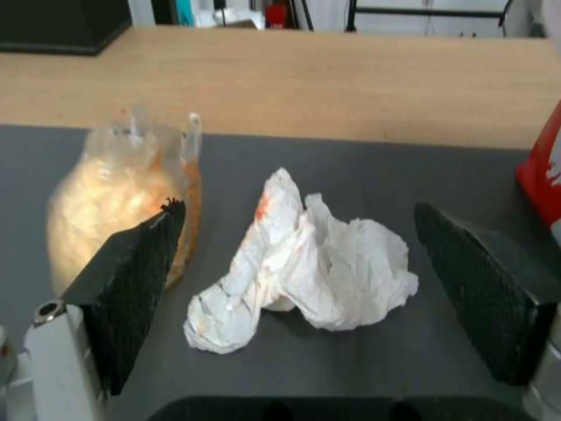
Tell me the distance from the viewpoint to the crumpled white tissue located at <298, 264>. A rough figure will do. -> approximately 16 centimetres
What distance is pixel <486, 316> from the camera at? A rough figure will do. -> approximately 8 centimetres
For this image, determine the depth of pixel <220, 288>. A rough figure will do. -> approximately 17 centimetres
Say the depth of pixel <100, 79>. A rough figure will do. -> approximately 36 centimetres
Please determine how far apart pixel <487, 342> and pixel <220, 288> are. A rough figure will do. -> approximately 13 centimetres
